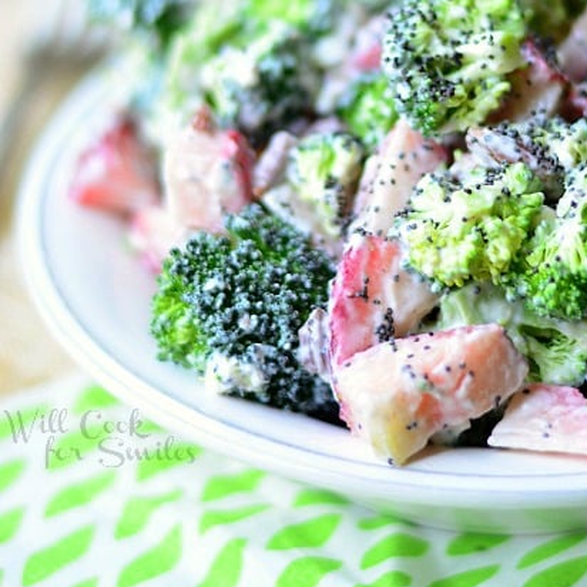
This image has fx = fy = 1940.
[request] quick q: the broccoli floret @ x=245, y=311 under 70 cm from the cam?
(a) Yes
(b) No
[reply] a
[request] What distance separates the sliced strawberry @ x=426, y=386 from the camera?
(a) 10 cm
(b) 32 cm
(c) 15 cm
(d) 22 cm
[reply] b
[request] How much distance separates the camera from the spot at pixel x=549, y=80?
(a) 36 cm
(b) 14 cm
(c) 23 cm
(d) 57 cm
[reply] a
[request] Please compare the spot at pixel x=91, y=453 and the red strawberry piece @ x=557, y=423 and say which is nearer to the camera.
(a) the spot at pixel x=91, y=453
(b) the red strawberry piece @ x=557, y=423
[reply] b
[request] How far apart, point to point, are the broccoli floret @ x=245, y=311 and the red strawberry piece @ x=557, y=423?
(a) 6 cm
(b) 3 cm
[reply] a
